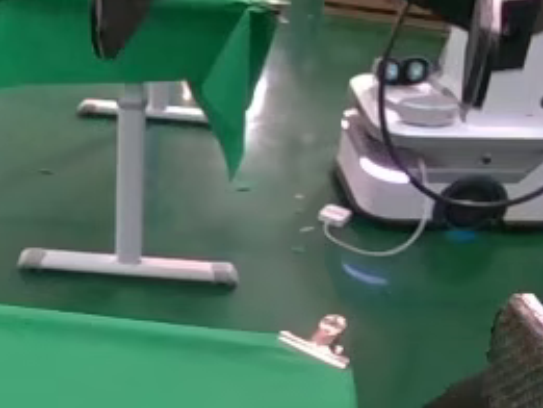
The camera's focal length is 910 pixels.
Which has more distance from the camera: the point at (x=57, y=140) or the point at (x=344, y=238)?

The point at (x=57, y=140)

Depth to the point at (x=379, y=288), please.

2.44m

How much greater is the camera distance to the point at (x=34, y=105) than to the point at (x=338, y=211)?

0.66m

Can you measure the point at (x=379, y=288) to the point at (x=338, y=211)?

0.38m

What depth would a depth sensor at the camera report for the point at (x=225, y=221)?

2.65m

